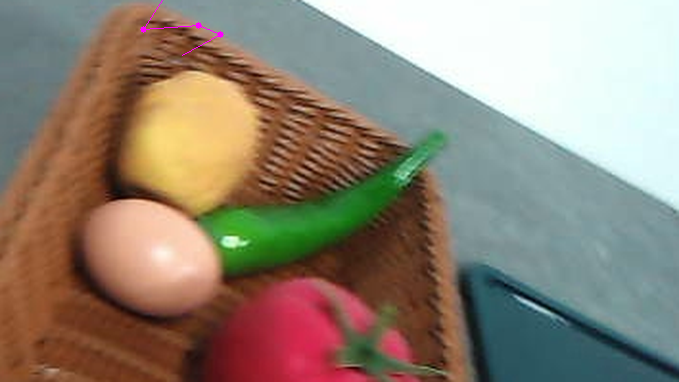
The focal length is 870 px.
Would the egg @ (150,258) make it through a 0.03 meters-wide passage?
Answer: no
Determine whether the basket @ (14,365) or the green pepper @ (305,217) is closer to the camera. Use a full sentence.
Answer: Of the green pepper @ (305,217) and the basket @ (14,365), the one nearer the lens is the basket.
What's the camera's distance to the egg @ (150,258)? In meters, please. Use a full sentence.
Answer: From the viewpoint of this photo, the egg @ (150,258) is 0.338 meters away.
